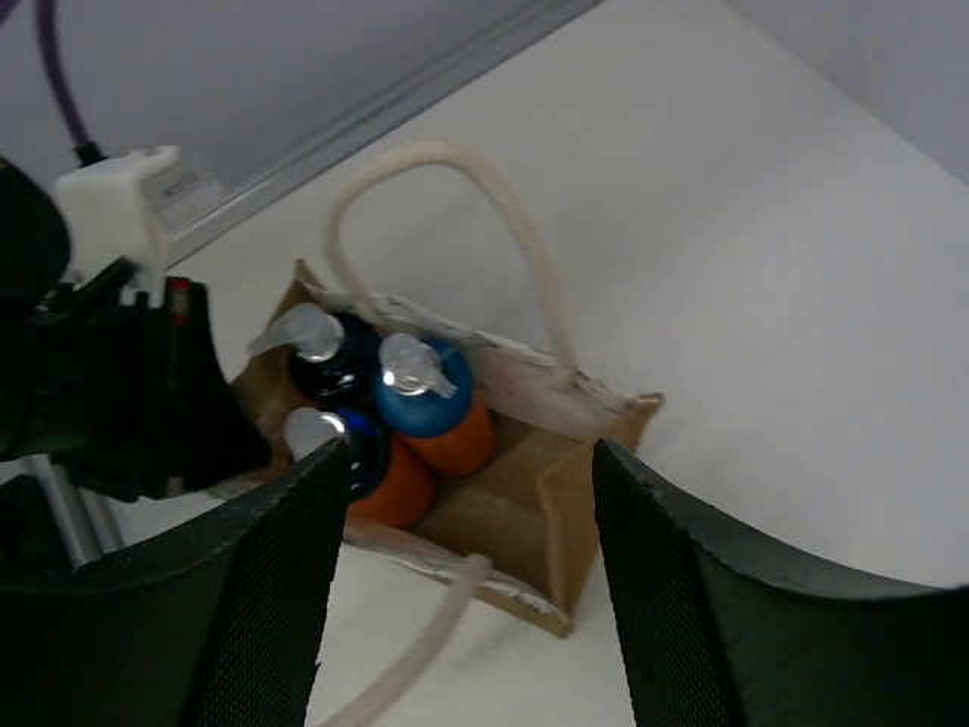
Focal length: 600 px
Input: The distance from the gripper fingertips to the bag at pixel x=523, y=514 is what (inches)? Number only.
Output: 11.3
